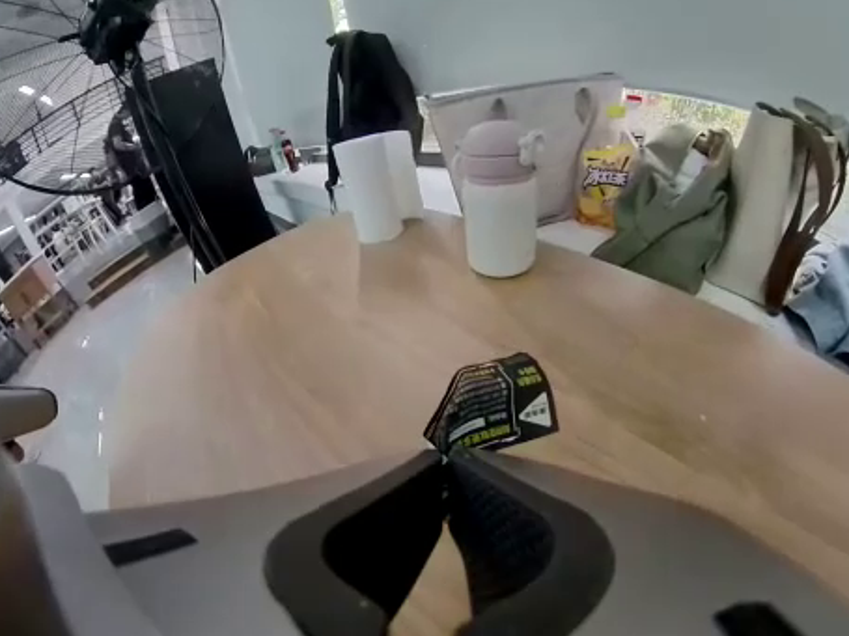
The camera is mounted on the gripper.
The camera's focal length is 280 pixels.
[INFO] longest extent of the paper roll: 131 millimeters
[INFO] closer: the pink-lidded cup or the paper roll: the pink-lidded cup
